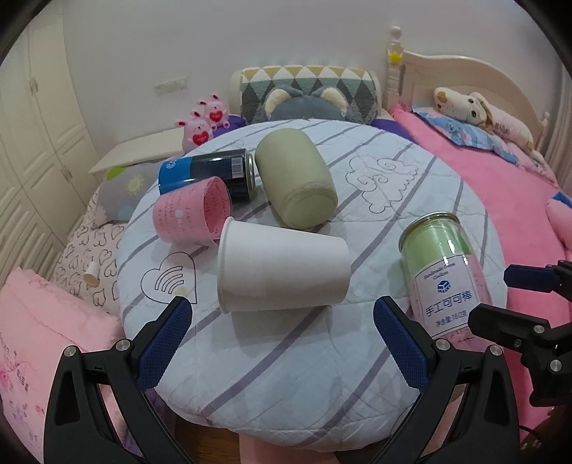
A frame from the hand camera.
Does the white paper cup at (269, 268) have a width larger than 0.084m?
no

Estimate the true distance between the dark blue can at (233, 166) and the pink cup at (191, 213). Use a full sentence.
The dark blue can at (233, 166) and the pink cup at (191, 213) are 0.078m apart.

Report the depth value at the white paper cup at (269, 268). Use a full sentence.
The camera sees the white paper cup at (269, 268) at a depth of 0.135m.

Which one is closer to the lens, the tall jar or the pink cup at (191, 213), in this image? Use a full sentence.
Of the tall jar and the pink cup at (191, 213), the camera is closer to the tall jar.

